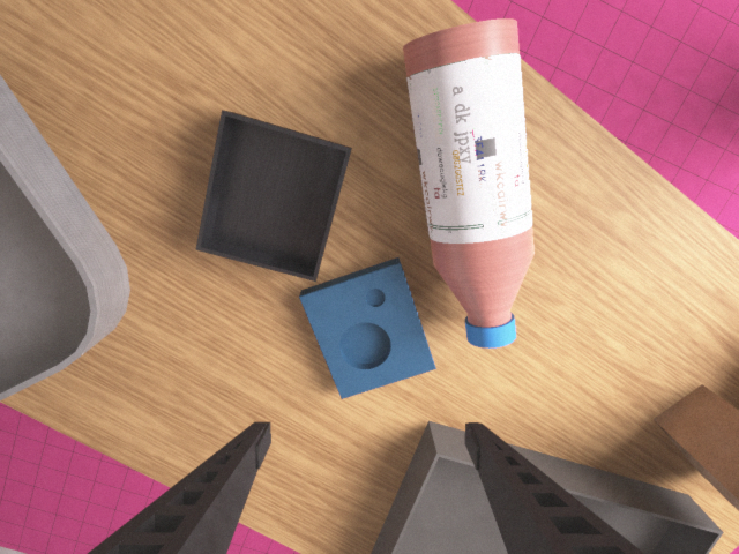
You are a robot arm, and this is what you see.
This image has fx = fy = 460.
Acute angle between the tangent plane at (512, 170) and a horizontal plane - 29 degrees
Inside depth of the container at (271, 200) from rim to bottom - 22 mm
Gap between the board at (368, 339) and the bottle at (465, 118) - 21 mm
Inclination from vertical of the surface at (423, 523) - 90 degrees
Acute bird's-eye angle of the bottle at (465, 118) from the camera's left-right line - 80 degrees
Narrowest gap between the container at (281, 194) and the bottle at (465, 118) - 36 mm
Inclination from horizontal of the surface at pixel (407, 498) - 90 degrees
